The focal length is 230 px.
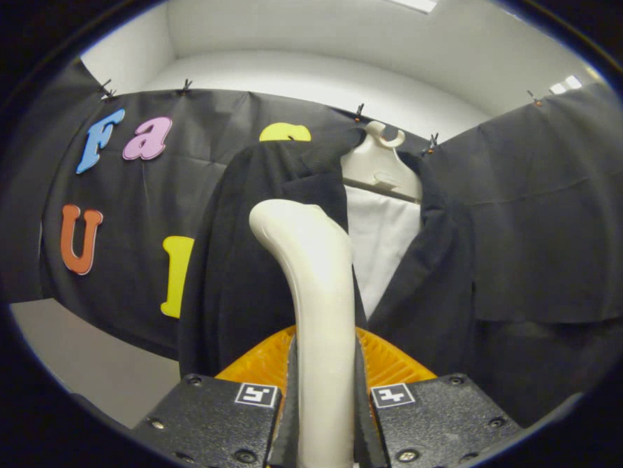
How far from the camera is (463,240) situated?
0.866ft

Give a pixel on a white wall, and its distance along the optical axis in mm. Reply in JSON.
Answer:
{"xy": [311, 79], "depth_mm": 955}

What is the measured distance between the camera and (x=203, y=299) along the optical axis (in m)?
0.22

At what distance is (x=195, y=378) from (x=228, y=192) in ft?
0.70

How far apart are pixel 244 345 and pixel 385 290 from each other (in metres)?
0.16

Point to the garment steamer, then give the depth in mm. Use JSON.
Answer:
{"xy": [316, 317], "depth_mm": 108}

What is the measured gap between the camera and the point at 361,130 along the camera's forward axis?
0.32m

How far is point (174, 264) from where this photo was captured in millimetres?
595

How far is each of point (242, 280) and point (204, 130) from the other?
29.87 inches

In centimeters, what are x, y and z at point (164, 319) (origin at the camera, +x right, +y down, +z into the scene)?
(-49.9, 31.8, 57.5)

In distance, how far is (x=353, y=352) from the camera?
0.325ft

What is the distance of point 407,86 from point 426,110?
0.886ft

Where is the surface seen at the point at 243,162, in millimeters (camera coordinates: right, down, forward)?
(-82, -97, 247)

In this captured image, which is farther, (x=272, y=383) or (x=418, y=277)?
(x=418, y=277)

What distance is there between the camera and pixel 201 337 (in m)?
0.21

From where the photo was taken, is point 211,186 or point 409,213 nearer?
point 409,213

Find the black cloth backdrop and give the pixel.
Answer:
(548, 212)

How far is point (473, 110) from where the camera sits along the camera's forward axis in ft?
3.82

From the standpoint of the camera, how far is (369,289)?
0.747 ft

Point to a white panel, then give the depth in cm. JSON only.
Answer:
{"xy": [384, 246], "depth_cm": 24.6}

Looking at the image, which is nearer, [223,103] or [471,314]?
[471,314]
